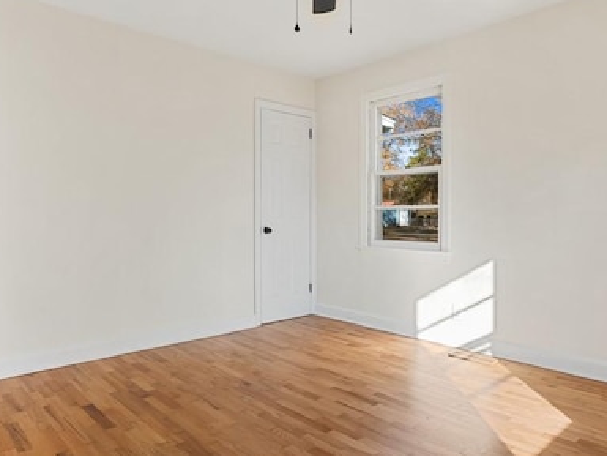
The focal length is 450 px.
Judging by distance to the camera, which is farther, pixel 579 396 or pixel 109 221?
pixel 109 221

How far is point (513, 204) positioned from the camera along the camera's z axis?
11.5ft

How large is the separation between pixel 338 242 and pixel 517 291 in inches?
79.7

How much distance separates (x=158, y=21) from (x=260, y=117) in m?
1.36

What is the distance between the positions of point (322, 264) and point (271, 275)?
0.65 meters

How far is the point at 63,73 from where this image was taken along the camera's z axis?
11.6 feet

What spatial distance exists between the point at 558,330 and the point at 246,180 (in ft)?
10.1

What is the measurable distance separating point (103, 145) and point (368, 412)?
2.85m

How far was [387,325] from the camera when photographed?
446cm

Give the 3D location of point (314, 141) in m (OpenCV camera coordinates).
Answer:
(0.14, -0.99, 5.17)

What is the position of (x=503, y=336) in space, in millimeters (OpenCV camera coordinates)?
(1611, 872, 3547)

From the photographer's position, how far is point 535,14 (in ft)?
10.9

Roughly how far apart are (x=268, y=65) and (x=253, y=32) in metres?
0.86

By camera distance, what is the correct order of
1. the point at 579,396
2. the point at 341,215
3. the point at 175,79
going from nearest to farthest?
the point at 579,396 < the point at 175,79 < the point at 341,215

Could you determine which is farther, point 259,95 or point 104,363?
point 259,95

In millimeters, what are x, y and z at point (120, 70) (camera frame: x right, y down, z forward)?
(-1493, -1298, 3796)

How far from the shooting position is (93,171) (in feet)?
12.1

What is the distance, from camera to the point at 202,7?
3.40m

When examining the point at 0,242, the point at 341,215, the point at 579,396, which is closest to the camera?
the point at 579,396

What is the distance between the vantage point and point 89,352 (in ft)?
12.0

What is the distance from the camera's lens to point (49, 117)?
3.47m

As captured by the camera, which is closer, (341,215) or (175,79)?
(175,79)

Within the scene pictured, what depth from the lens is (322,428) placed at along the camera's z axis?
2453 mm
